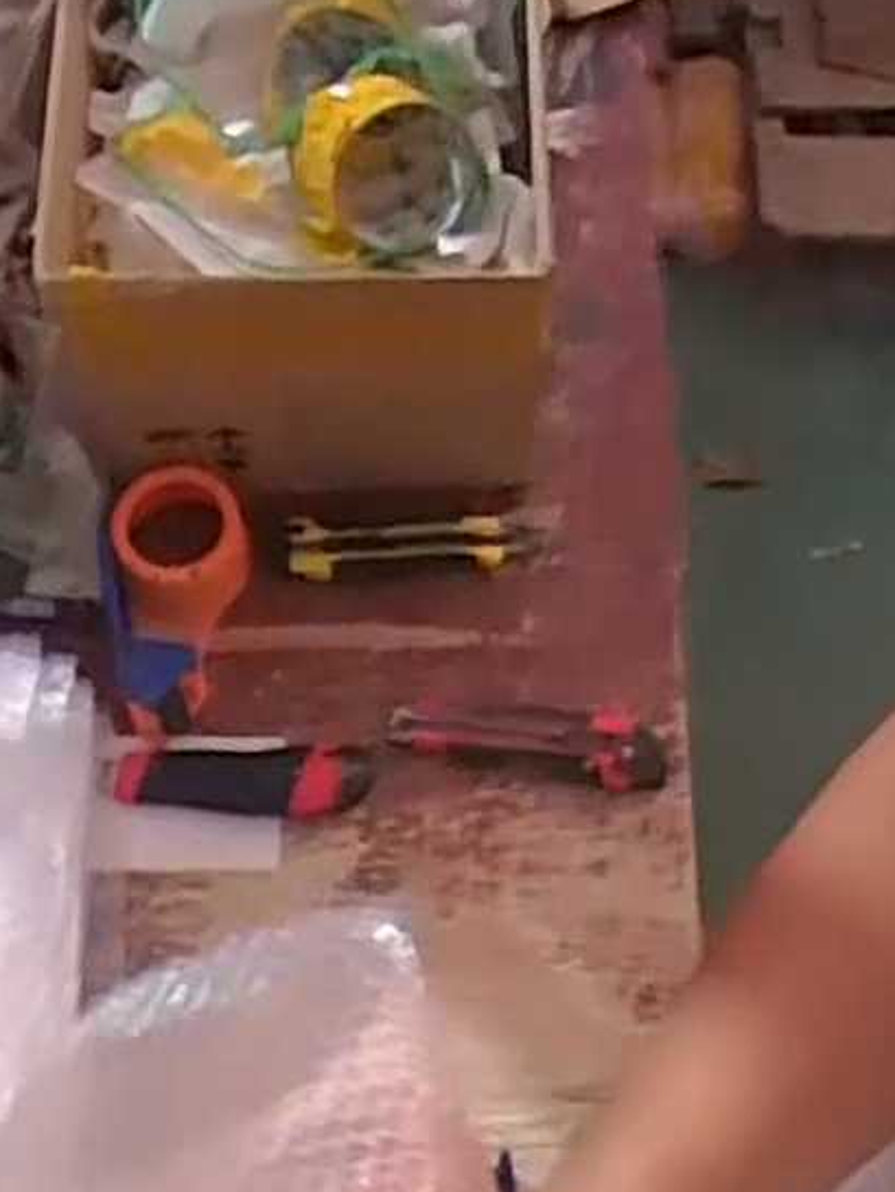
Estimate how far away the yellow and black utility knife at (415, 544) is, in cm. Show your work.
Edges: (286, 549), (544, 537)
Real span across the view ≈ 15.4 cm
Span in the image = √((544 − 286)² + (549 − 537)²) = 258 px
Focal length ≈ 1620 px
Depth = focal length × real span ÷ span in the image = 1620 × 15.4 ÷ 258 = 96.7 cm
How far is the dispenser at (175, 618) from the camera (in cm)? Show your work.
Edges: (168, 464), (185, 729)
Real span across the view ≈ 15.1 cm
Span in the image = √((185 − 168)² + (729 − 464)²) = 266 px
Depth = focal length × real span ÷ span in the image = 1620 × 15.1 ÷ 266 = 92.0 cm
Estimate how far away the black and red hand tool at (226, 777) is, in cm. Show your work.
Edges: (111, 782), (370, 782)
Real span across the view ≈ 14.4 cm
Span in the image = 370 − 111 = 259 px
Depth = focal length × real span ÷ span in the image = 1620 × 14.4 ÷ 259 = 90.1 cm
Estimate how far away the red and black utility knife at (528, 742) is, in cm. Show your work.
Edges: (394, 710), (669, 761)
Real span across the view ≈ 15.8 cm
Span in the image = √((669 − 394)² + (761 − 710)²) = 280 px
Depth = focal length × real span ÷ span in the image = 1620 × 15.8 ÷ 280 = 91.4 cm
